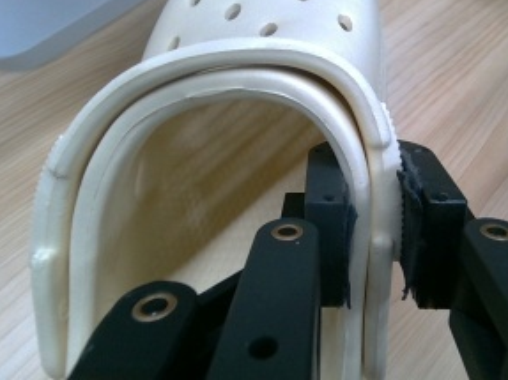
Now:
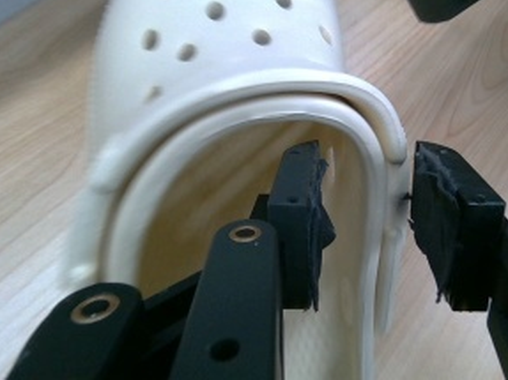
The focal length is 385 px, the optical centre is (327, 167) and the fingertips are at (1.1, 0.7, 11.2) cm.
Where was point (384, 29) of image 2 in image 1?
[456, 29]
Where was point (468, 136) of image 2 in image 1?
out of view
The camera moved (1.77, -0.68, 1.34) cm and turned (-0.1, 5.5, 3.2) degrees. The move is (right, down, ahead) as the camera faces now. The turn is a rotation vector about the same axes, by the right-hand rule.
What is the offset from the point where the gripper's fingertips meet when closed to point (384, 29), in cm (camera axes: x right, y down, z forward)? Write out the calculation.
In image 1: (456, 29)
Lens distortion: small
Without the rotation = (456, 29) rotated by (0.1, -5.5, -3.2) degrees = (409, 26)
Parallax in x = 409 - 384 = 25 px
Pixels from centre = 409 - 327 = 82 px
Depth = (focal length · move right - pixels from centre · move ahead) / parallax = (385 · 1.77 - 82 · 1.34) / 25 = (681.45 - 109.88) / 25 = 571.57 / 25 = 22.9 cm
Right of the camera = (x - centre x) · depth / focal length = (384 - 327) · 22.9 / 385 = 3.4 cm
Down from the camera = (y - centre y) · depth / focal length = (29 - 167) · 22.9 / 385 = -8.2 cm
Offset = (right, down, depth) - fingertips = (3.4, -8.2, 22.9) - (1.1, 0.7, 11.2) = (2.3, -8.9, 11.7) cm
Between the fingers? no
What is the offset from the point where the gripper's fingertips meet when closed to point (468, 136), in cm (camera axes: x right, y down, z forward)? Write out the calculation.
In image 1: out of view, so can't triangulate
Depth by eye ≈ 22.0 cm
Right of the camera = (x - centre x) · depth / focal length = (468 - 327) · 22.0 / 385 = 8.1 cm
Down from the camera = (y - centre y) · depth / focal length = (136 - 167) · 22.0 / 385 = -1.8 cm
Offset = (right, down, depth) - fingertips = (8.1, -1.8, 22.0) - (1.1, 0.7, 11.2) = (7.0, -2.5, 10.8) cm
Between the fingers? no
